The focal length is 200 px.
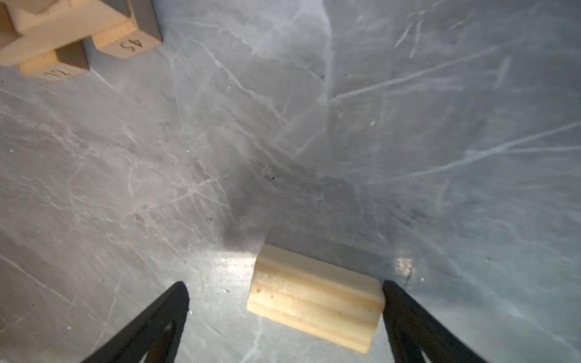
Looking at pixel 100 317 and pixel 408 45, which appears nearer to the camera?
pixel 408 45

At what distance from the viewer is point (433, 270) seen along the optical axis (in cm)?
9.6

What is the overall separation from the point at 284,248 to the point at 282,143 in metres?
0.051

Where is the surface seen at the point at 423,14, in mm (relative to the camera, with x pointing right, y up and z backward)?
(55, 60, -80)

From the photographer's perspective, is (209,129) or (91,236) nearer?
(209,129)

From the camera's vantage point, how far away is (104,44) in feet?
0.298

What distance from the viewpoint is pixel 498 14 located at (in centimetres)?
7.6

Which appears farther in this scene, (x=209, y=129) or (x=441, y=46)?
(x=209, y=129)

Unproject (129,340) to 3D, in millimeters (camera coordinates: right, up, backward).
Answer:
(-48, -48, -63)

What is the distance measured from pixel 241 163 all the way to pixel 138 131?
0.201 ft

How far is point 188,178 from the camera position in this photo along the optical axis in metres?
0.111

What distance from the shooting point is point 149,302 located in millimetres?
131

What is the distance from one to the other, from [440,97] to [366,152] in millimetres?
35

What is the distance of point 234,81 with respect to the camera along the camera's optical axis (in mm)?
98

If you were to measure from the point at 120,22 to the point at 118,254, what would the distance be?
12.1cm

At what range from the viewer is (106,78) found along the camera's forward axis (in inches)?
4.32

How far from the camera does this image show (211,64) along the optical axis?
0.099 metres
